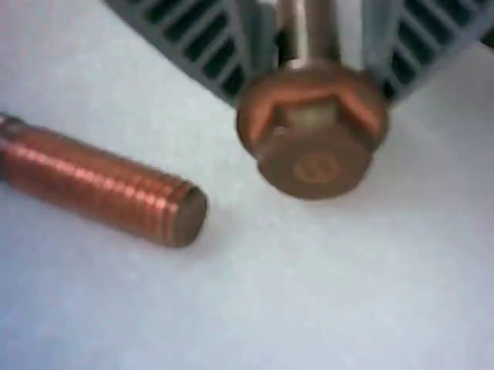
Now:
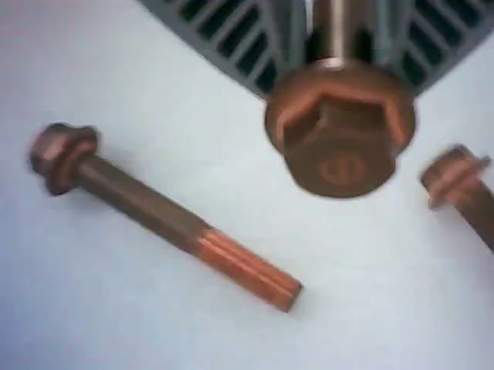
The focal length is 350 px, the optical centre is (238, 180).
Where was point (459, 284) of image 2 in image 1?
out of view
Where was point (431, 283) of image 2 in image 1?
out of view
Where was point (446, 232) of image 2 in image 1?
out of view
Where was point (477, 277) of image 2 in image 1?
out of view
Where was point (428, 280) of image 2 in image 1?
out of view
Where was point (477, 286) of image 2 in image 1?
out of view
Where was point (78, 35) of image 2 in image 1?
out of view
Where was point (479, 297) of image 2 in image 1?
out of view
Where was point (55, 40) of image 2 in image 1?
out of view
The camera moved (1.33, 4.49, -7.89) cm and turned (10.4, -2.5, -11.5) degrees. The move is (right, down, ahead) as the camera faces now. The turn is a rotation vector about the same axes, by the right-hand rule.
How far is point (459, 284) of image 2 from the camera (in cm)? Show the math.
Same point in image 1: out of view, so can't triangulate
Depth by eye: about 22.5 cm
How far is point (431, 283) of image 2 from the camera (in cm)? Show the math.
Same point in image 1: out of view, so can't triangulate
Depth by eye: about 22.5 cm
